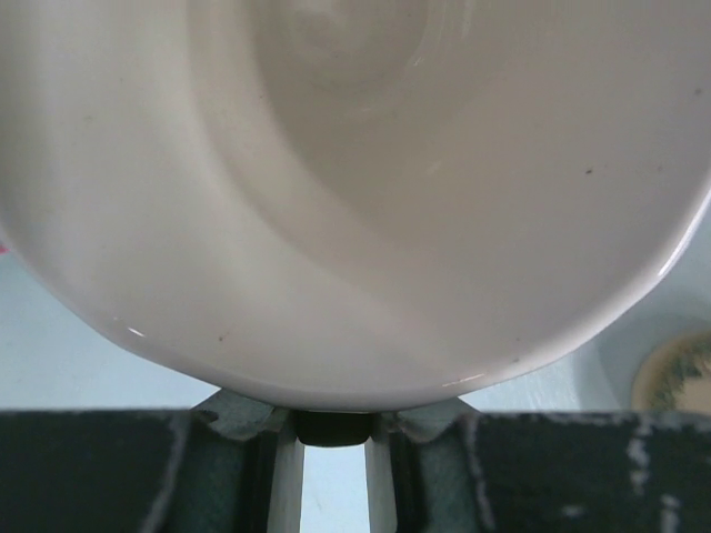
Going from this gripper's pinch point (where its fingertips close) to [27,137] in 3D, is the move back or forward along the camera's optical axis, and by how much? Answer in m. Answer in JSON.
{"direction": "back", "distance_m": 0.057}

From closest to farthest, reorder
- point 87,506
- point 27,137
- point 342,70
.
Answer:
point 87,506, point 27,137, point 342,70

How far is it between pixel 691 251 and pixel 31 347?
40.3 centimetres

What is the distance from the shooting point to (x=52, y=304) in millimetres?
270

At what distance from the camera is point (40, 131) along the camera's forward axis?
0.309 ft

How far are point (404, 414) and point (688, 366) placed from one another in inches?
9.72

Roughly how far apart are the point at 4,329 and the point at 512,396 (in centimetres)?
30.3

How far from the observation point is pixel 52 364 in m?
0.271

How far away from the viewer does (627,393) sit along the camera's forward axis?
0.301m

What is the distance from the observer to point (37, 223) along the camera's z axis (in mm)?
89

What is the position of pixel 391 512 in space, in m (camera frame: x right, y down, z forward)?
(0.004, 0.030, 0.059)

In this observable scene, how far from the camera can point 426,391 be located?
8.5cm

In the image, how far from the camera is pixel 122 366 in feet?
0.901

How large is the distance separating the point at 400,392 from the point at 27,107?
91mm

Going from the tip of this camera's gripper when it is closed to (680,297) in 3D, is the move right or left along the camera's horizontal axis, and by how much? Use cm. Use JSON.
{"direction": "right", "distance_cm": 20.9}

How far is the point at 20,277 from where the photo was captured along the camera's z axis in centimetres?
26.8

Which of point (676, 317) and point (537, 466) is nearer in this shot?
point (537, 466)

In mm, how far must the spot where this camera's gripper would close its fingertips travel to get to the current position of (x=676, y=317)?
257

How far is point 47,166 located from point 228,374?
5.7cm

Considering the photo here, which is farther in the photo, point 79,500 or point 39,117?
point 39,117

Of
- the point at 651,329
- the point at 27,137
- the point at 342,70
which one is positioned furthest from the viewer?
the point at 651,329

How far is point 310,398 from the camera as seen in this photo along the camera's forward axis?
85mm

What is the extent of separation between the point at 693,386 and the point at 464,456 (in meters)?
0.274

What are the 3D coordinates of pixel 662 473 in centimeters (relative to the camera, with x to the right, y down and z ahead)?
(2.0, 1.4, 3.2)

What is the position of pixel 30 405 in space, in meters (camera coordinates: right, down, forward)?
(-0.189, 0.081, 0.271)

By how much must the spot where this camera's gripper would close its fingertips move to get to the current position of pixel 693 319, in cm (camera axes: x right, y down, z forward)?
(21.8, 1.4, 15.4)

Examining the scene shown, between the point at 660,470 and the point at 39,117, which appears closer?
the point at 660,470
